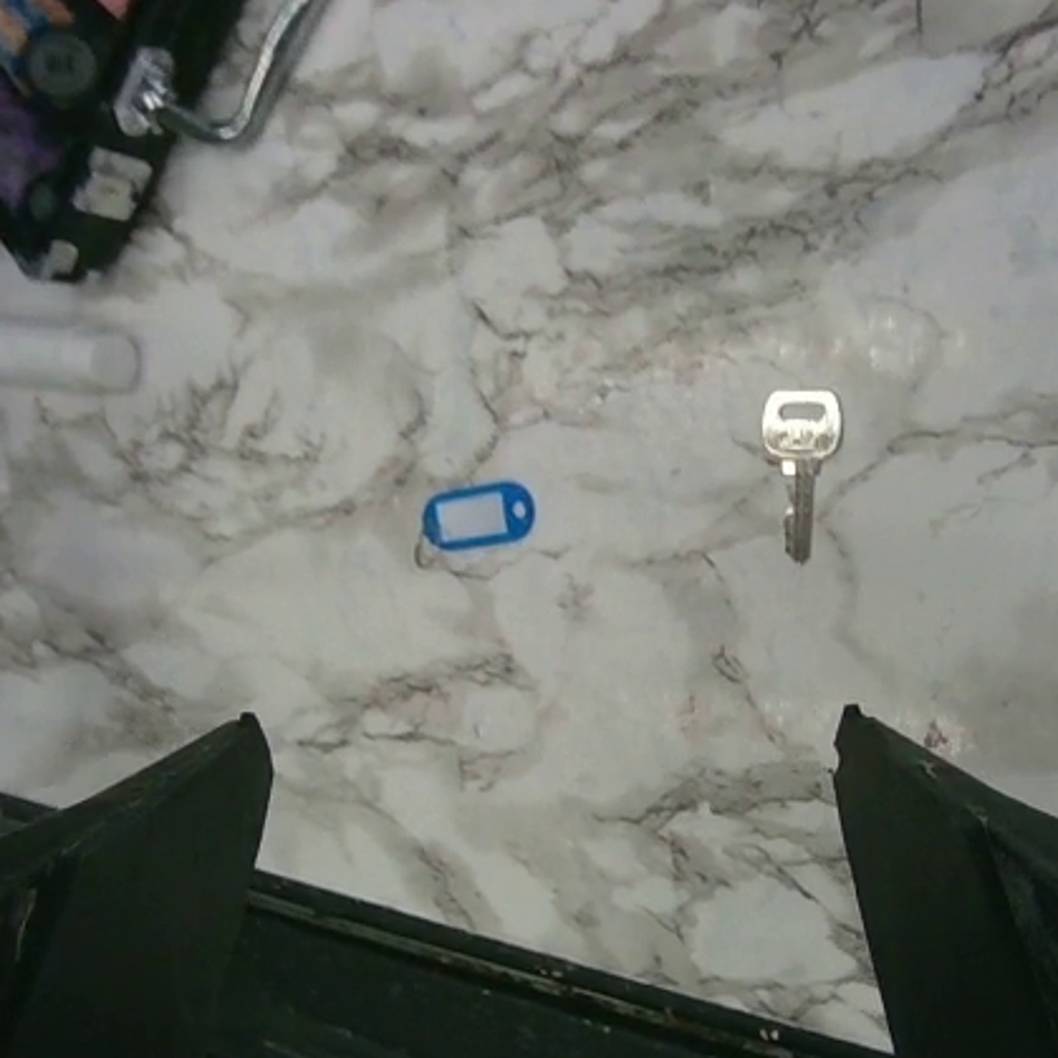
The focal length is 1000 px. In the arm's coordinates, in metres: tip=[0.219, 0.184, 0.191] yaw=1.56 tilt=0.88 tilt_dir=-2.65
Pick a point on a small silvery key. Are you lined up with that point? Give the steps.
Small silvery key: at (799, 417)
Going straight down, the gripper lands at: (869, 604)
Offset right in the image ≈ -0.023 m
Offset up in the image ≈ 0.057 m
Image right, in the arm's axes = (cos(yaw), sin(yaw)) = (cos(1.56), sin(1.56)) = (0.011, 1.000)
Image up, in the arm's axes = (-sin(yaw), cos(yaw)) = (-1.000, 0.011)
Move = offset right × image right + offset up × image up = -0.023 × (0.011, 1.000) + 0.057 × (-1.000, 0.011) = (-0.057, -0.022) m
Target = tip + move = (0.219, 0.184) + (-0.057, -0.022) = (0.162, 0.162) m
Distance to move = √((-0.057)² + (-0.022)²) = 0.061 m
Lined up (within 0.02 m)? 0.061 ≥ 0.02, so no
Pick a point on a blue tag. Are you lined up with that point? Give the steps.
Blue tag: at (486, 516)
Going straight down, the gripper lands at: (869, 604)
Offset right in the image ≈ -0.142 m
Offset up in the image ≈ 0.026 m
Image right, in the arm's axes = (cos(yaw), sin(yaw)) = (cos(1.56), sin(1.56)) = (0.011, 1.000)
Image up, in the arm's axes = (-sin(yaw), cos(yaw)) = (-1.000, 0.011)
Move = offset right × image right + offset up × image up = -0.142 × (0.011, 1.000) + 0.026 × (-1.000, 0.011) = (-0.028, -0.142) m
Target = tip + move = (0.219, 0.184) + (-0.028, -0.142) = (0.191, 0.042) m
Distance to move = √((-0.028)² + (-0.142)²) = 0.145 m
Lined up (within 0.02 m)? 0.145 ≥ 0.02, so no
